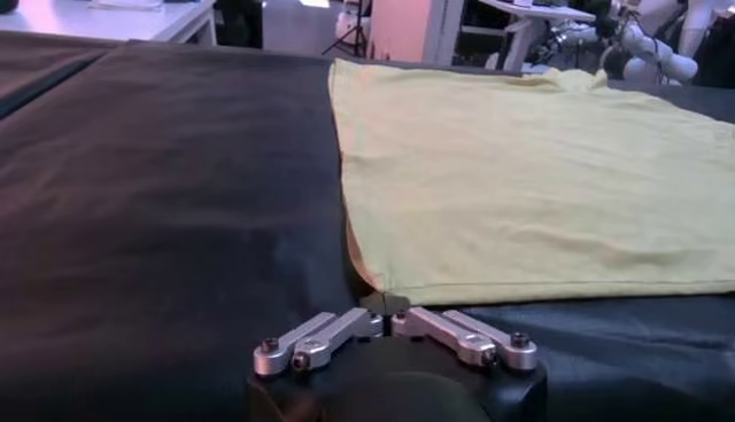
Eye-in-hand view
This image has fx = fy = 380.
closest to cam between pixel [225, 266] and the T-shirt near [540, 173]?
That would be pixel [225, 266].

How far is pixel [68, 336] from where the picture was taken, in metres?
Maybe 0.190 metres.

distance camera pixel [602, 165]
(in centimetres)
Roughly 41.5 centimetres from the viewpoint.

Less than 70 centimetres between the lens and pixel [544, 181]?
Yep

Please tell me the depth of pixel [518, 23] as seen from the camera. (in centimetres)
The depth is 143.6 centimetres.

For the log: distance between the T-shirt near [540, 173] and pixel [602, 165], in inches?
3.5 inches

